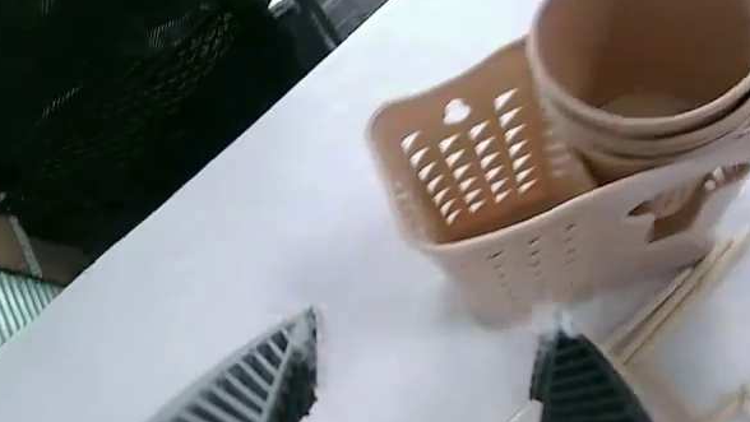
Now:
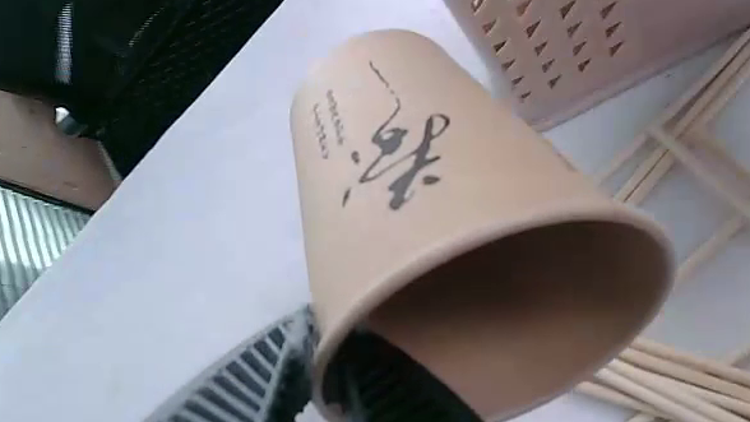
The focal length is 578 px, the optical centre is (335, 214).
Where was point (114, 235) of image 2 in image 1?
[49, 382]
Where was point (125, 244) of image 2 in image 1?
[63, 394]
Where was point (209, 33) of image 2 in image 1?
[142, 117]
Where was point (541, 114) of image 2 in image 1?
[504, 320]
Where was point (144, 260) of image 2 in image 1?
[86, 416]
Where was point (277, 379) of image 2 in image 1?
on the gripper
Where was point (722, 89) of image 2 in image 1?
[663, 323]
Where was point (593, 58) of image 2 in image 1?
[555, 285]
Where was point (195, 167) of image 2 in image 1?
[147, 318]
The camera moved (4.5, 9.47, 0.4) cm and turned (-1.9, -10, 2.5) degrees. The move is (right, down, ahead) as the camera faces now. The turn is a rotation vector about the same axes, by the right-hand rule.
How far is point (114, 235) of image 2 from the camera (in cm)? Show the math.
Same point in image 1: (49, 382)
Lens distortion: small
Corrected for the turn = (49, 382) rotated by (1.9, 10, -2.5) degrees = (174, 361)
Parallax in y = 361 − 235 = 126 px
Pixels from centre = 361 − 214 = 147 px
Depth = (focal length × move down − pixels from centre × move ahead) ÷ parallax = (578 × 9.47 − 147 × 0.4) ÷ 126 = (5473.66 − 58.8) ÷ 126 = 5414.86 ÷ 126 = 43.0 cm
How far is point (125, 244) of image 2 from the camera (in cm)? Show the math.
Same point in image 1: (63, 394)
Lens distortion: small
Corrected for the turn = (63, 394) rotated by (1.9, 10, -2.5) degrees = (187, 372)
Parallax in y = 372 − 244 = 128 px
Pixels from centre = 372 − 214 = 158 px
Depth = (focal length × move down − pixels from centre × move ahead) ÷ parallax = (578 × 9.47 − 158 × 0.4) ÷ 128 = (5473.66 − 63.2) ÷ 128 = 5410.46 ÷ 128 = 42.3 cm
